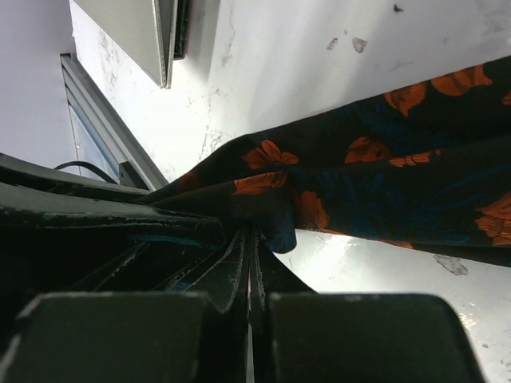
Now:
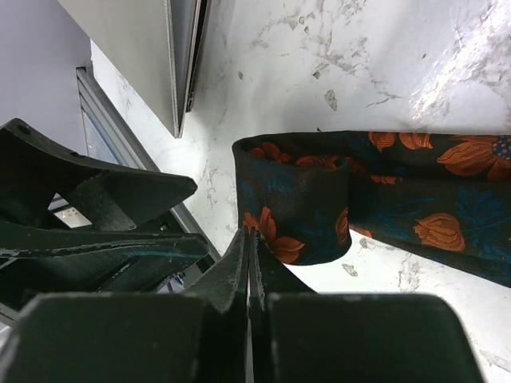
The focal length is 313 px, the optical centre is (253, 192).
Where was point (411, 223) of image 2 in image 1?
moved
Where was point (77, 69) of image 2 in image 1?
[61, 55]
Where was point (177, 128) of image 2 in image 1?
[164, 74]
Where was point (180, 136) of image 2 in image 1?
[167, 86]
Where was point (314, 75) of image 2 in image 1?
out of view
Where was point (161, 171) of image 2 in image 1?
[152, 158]
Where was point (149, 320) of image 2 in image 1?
on the gripper
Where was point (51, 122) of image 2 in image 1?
[34, 119]
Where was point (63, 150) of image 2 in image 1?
moved
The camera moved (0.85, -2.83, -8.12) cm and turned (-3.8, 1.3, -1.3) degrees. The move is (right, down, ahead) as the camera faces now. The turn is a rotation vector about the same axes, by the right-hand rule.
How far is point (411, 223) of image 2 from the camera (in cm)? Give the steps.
In image 1: it moved, so can't triangulate
Depth ~ 13.8 cm
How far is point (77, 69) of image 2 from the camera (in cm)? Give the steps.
In image 1: (61, 55)
Lens distortion: small
With the camera's turn undone = (61, 55) rotated by (3.8, -1.3, 1.3) degrees = (48, 23)
Shift in y = 23 - 69 = -46 px
Pixels from centre = 23 - 192 = -169 px
Depth = (focal length * move down - pixels from centre * move ahead) / shift = (313 * (-2.83) - (-169) * (-8.12)) / (-46) = (-885.79 - 1372.28) / (-46) = -2258.07 / (-46) = 49.1 cm
